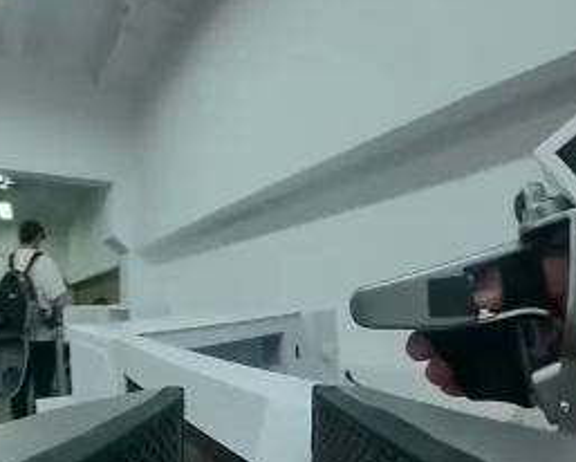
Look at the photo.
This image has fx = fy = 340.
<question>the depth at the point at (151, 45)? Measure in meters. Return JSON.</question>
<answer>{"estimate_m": 2.40}</answer>
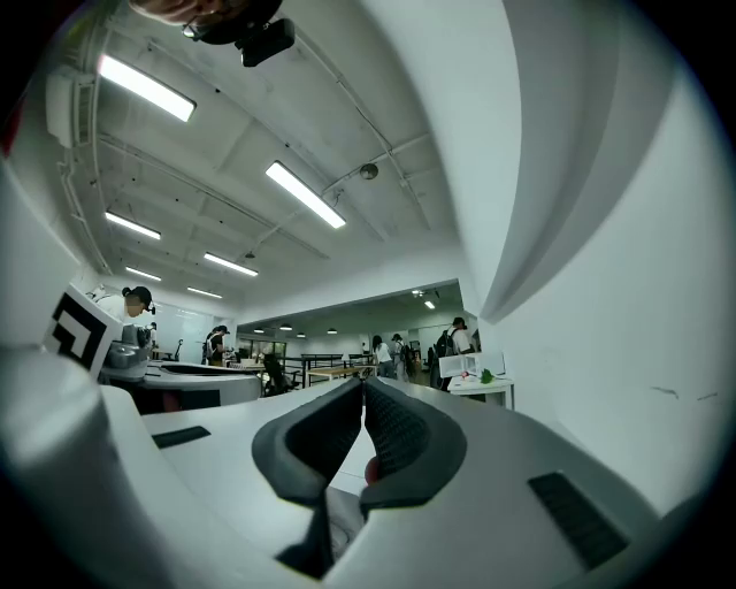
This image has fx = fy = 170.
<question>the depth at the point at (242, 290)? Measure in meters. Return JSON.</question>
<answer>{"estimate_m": 5.85}</answer>
